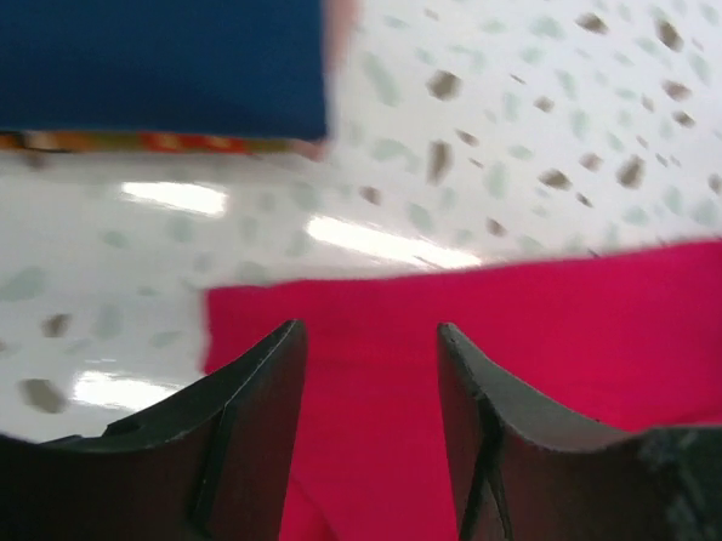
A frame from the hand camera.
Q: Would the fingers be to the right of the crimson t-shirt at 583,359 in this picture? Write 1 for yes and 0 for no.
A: 0
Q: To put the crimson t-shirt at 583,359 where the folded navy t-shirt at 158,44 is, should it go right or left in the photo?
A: left
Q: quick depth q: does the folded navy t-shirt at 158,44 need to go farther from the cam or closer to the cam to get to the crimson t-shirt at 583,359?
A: farther
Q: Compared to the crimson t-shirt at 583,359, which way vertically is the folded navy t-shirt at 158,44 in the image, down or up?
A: up
